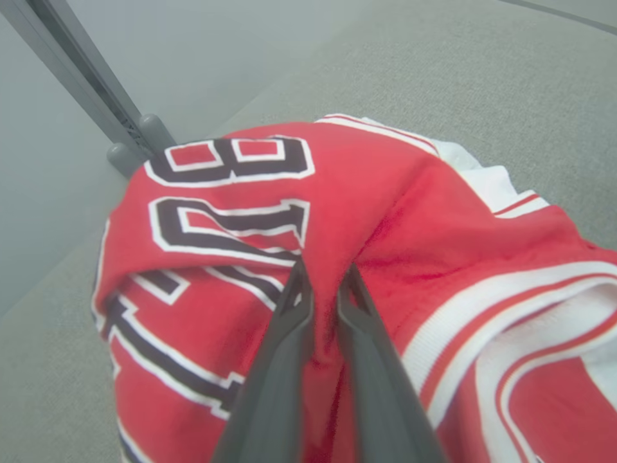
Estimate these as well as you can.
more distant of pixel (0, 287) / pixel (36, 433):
pixel (0, 287)
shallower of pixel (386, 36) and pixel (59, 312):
pixel (59, 312)
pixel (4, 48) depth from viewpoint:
37.9 centimeters
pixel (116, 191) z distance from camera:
57.5 centimeters
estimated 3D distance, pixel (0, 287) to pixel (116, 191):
22.2 centimeters
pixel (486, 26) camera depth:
37.8 centimeters
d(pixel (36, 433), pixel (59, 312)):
8.9 centimeters
